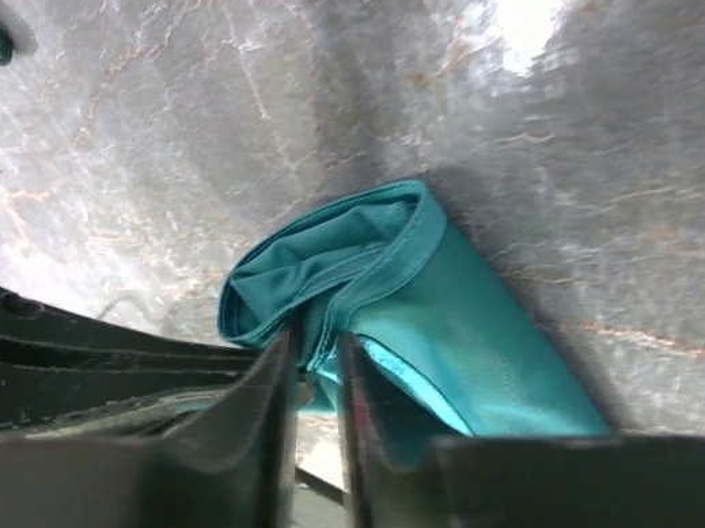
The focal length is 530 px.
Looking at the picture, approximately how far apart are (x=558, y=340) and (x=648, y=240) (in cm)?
4.1

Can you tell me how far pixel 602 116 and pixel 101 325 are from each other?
12.6 cm

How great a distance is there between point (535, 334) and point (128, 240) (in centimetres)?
20.4

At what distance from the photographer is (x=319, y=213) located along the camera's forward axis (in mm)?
162

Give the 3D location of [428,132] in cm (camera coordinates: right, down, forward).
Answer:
(1.9, -3.2, 13.2)

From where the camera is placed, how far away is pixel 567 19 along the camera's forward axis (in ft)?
0.330

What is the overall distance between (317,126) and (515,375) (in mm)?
87

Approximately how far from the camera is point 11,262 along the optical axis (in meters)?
0.415

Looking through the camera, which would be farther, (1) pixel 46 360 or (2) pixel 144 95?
(2) pixel 144 95

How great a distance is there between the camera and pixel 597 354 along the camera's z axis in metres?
0.145

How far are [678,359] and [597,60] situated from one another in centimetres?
7.6

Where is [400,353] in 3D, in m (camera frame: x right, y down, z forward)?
(0.013, 0.024, 0.143)

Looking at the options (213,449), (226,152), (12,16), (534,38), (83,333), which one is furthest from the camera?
(12,16)

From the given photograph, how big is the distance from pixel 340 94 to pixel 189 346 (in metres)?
0.079

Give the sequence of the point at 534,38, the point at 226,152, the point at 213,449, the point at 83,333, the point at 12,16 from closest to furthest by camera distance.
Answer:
1. the point at 213,449
2. the point at 534,38
3. the point at 83,333
4. the point at 226,152
5. the point at 12,16

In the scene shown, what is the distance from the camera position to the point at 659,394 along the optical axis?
0.463 feet

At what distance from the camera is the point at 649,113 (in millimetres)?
103

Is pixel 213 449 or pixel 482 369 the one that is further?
pixel 482 369

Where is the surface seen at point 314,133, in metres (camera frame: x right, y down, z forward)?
(-0.011, -0.037, 0.152)

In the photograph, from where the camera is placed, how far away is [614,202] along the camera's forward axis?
117 mm

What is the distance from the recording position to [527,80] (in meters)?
0.111

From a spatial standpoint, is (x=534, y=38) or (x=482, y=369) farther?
(x=482, y=369)

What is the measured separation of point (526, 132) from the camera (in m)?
0.118
